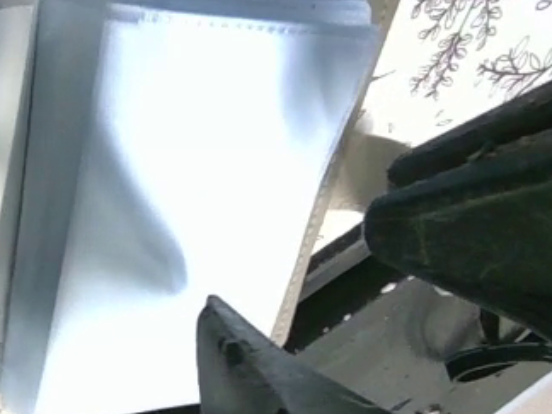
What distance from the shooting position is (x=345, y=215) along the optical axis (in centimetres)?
20.6

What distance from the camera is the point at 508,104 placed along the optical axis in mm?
129

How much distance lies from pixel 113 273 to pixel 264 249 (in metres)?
0.037

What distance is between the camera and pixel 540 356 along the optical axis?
29.7 centimetres

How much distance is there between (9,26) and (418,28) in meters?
0.104

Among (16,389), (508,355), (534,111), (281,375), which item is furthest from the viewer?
(508,355)

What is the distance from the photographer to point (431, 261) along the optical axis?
128mm

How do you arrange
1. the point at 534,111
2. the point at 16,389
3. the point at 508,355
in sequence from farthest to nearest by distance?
the point at 508,355
the point at 16,389
the point at 534,111

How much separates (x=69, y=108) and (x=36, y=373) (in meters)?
0.059

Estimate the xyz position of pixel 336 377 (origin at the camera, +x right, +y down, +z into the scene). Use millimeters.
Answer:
(18, 55, 246)

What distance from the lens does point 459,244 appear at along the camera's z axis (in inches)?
4.82

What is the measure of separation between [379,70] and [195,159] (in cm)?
6.5

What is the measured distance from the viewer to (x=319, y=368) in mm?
239

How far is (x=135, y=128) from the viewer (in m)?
0.126

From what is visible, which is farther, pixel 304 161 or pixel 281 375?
pixel 304 161

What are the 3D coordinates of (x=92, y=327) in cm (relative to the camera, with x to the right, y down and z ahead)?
(-3.7, 2.5, 14.5)

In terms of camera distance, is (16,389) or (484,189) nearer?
(484,189)

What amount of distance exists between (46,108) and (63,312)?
41 mm

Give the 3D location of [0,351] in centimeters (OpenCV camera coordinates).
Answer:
(-5.9, 3.1, 15.0)

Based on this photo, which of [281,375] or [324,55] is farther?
[324,55]

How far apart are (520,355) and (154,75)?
208 millimetres

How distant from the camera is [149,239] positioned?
141mm

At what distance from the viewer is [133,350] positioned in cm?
15.5
